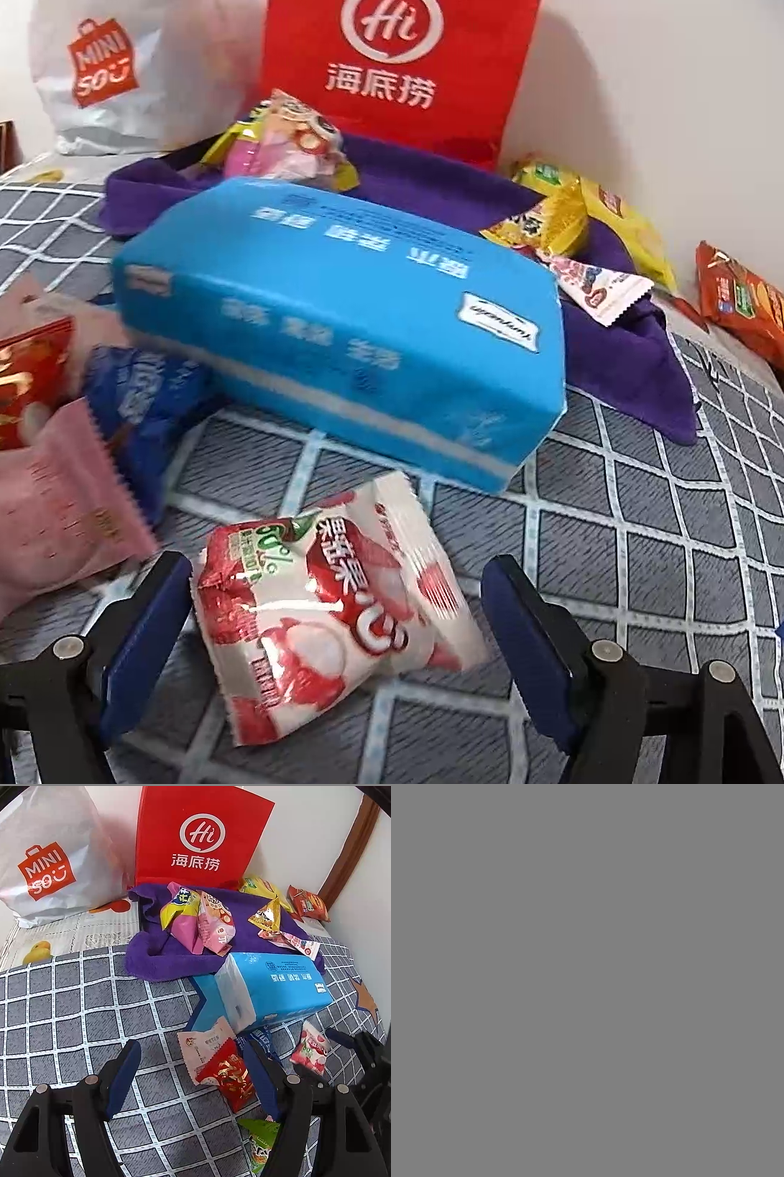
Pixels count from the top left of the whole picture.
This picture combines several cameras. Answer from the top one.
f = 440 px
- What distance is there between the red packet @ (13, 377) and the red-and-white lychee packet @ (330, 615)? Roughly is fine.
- ~128 millimeters
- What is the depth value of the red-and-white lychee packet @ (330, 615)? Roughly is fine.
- ~94 millimeters
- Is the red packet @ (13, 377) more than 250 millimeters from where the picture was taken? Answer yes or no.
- no
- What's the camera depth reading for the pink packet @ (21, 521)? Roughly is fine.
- ~80 millimeters
